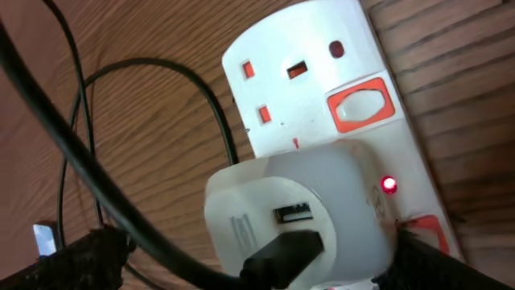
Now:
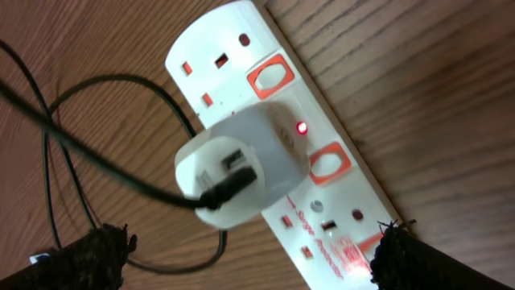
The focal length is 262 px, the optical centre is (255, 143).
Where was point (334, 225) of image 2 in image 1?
out of view
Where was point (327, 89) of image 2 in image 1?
[430, 137]
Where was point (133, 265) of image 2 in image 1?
[129, 269]
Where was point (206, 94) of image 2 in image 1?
[264, 107]
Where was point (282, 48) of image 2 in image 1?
[386, 72]
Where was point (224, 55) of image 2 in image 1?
[302, 63]
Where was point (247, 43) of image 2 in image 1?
[339, 55]
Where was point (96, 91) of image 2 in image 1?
[136, 73]
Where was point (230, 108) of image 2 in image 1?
[293, 133]
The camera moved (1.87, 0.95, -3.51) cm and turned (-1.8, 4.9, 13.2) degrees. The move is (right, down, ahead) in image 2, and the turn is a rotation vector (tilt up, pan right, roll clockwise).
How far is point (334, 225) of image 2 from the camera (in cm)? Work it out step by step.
In image 1: out of view, so can't triangulate
Depth ≈ 14.3 cm
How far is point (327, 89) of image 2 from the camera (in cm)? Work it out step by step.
In image 1: (430, 137)
Lens distortion: small
Corrected for the turn = (430, 137) rotated by (1.8, -4.9, -13.2) degrees = (393, 94)
Parallax in x = 393 − 327 = 66 px
Pixels from centre = 393 − 255 = 138 px
Depth = (focal length × move right − pixels from centre × move ahead) ÷ parallax = (262 × 1.87 − 138 × (-3.51)) ÷ 66 = (489.94 − (-484.38)) ÷ 66 = 974.32 ÷ 66 = 14.8 cm
